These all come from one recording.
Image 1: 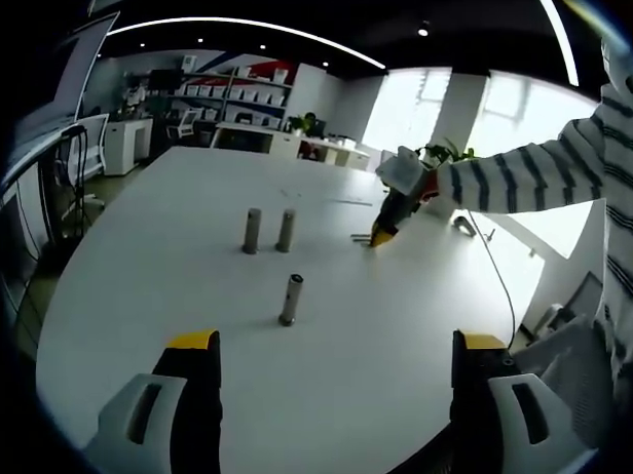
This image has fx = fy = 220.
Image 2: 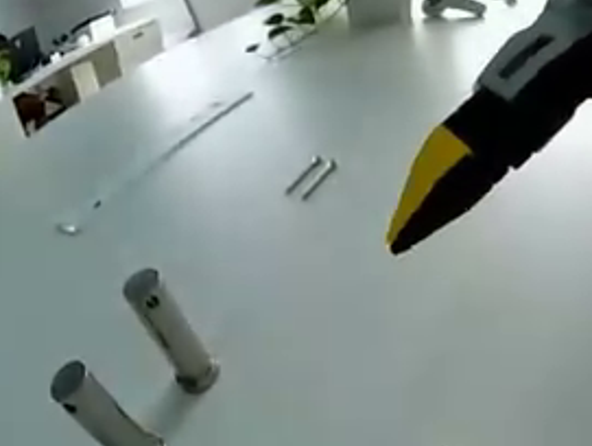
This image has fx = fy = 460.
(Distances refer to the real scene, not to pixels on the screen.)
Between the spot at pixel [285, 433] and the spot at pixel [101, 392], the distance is 8 centimeters.
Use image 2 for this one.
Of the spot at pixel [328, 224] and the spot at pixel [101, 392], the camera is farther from the spot at pixel [328, 224].
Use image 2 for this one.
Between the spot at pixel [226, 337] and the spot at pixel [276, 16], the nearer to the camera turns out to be the spot at pixel [226, 337].
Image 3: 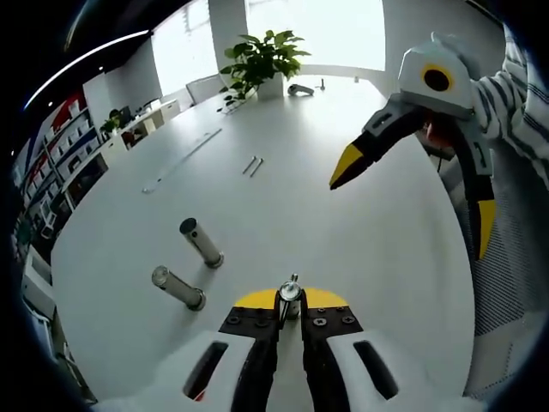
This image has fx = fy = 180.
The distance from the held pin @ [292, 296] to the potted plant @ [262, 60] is 84 centimeters.
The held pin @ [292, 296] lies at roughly 11 centimeters from the camera.
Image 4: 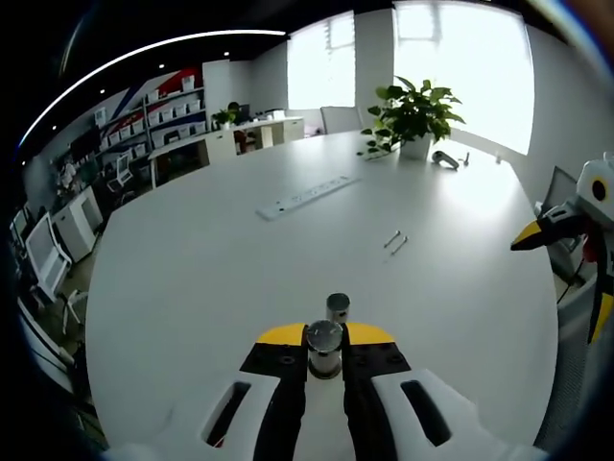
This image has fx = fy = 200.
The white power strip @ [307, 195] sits 45 centimeters from the camera.
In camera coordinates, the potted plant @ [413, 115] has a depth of 62 centimeters.
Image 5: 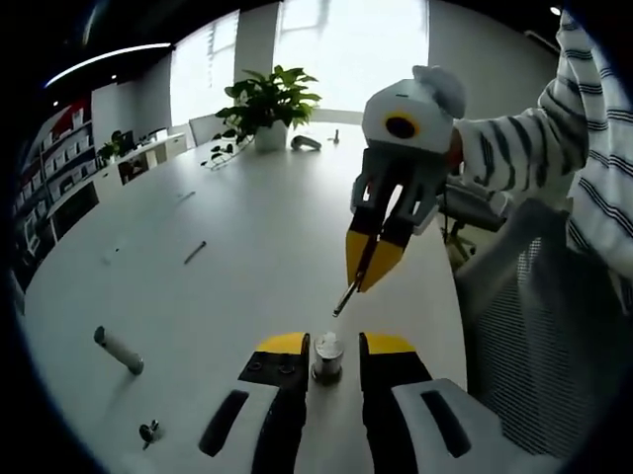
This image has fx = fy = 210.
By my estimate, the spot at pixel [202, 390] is 12 centimeters from the camera.
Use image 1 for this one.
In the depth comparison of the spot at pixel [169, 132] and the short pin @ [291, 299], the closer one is the short pin @ [291, 299].
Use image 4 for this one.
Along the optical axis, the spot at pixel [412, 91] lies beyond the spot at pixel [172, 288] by 37 centimeters.
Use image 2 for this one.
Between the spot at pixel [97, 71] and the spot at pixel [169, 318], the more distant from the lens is the spot at pixel [97, 71].
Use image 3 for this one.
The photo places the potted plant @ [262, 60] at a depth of 57 centimeters.
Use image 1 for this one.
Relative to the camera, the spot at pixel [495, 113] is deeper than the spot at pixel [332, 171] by 60 centimeters.
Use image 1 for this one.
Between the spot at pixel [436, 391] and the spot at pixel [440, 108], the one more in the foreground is the spot at pixel [436, 391].
